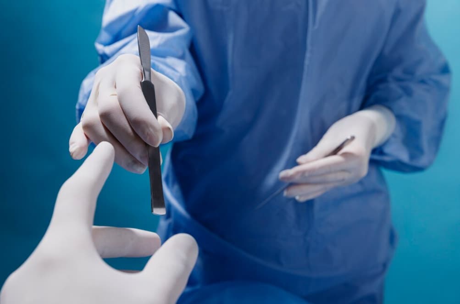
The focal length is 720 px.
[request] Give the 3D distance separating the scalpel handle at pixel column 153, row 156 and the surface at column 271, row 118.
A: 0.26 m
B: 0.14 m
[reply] A
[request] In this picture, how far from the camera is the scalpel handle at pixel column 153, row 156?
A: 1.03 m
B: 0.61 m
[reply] B
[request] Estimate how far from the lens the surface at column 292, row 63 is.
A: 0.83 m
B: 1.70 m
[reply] A
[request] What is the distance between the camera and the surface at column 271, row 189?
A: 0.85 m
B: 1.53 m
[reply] A
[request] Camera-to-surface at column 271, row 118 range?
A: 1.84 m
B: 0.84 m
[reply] B
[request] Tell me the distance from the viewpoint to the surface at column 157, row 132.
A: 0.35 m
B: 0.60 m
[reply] B
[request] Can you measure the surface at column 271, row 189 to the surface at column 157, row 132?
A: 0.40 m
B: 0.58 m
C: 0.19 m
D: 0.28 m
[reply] D
